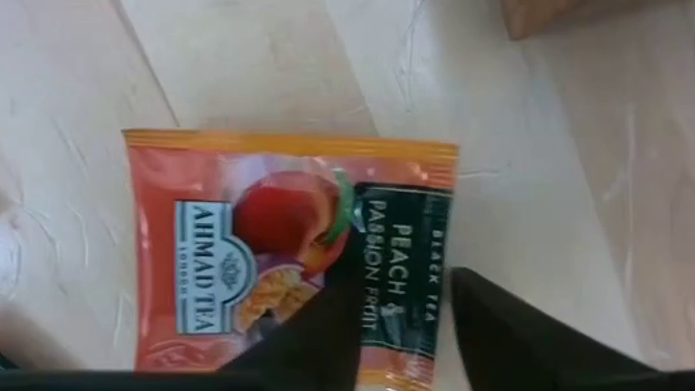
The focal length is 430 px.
- What is the distance between the camera and the peach tea sachet seen at (289,252)?
- approx. 9.4 centimeters
- Estimate depth: the spot at (399,176).
- approx. 9.0 centimeters
- Is distance camera to the spot at (391,162) smaller than 20 centimeters?
- yes
- Could you work out the distance between the spot at (341,49) and the peach tea sachet seen at (289,252)?
- approx. 4.7 centimeters
- From where this photo was taken, how far away is the spot at (341,49)?
- approx. 9.6 centimeters
- Along the viewing direction, how far away is the spot at (380,293)?
- approx. 9.7 centimeters
